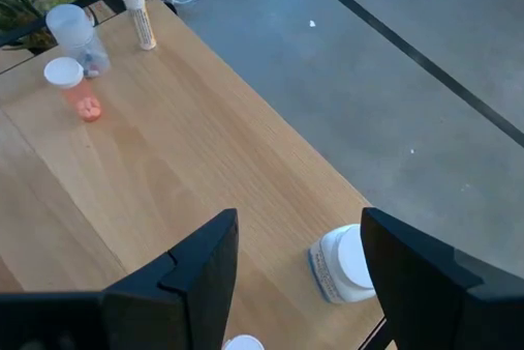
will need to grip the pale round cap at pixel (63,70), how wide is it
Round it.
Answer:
3 centimetres
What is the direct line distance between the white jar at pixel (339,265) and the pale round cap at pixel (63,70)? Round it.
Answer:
25 centimetres
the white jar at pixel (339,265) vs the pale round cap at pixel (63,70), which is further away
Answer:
The pale round cap
